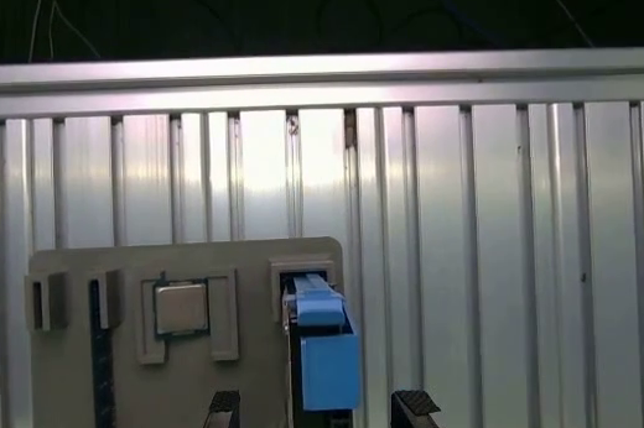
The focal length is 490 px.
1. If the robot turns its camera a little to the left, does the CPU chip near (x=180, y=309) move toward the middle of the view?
yes
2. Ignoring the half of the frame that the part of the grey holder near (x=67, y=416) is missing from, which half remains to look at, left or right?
left
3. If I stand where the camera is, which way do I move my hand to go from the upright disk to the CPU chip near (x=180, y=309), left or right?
left
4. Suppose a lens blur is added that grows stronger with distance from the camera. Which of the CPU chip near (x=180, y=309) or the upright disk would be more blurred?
the CPU chip
